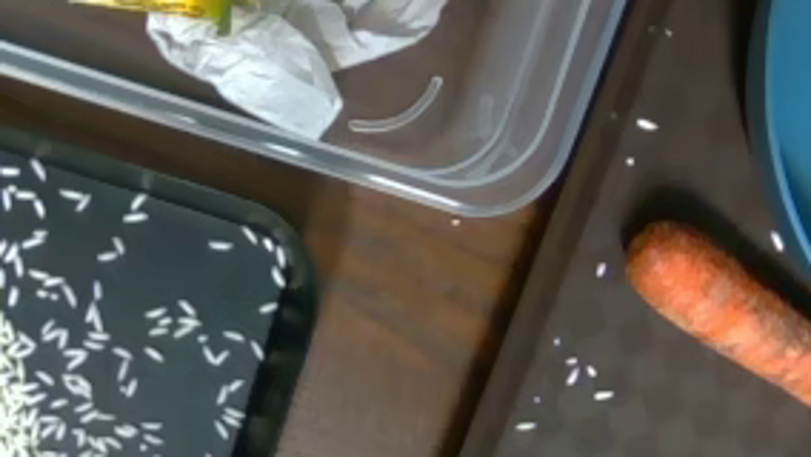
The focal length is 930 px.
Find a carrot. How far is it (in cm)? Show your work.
Position in the image: (692, 281)
Endpoints: (765, 379), (809, 323)
Size in the image = √((809 - 765)² + (379 - 323)²) = 71 px
Physical size ≈ 2.1 cm
Depth = focal length × physical size / size in the image = 930 × 2.1 / 71 = 27.5 cm
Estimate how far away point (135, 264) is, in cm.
28.1
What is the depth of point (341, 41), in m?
0.240
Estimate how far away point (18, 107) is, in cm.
27.2
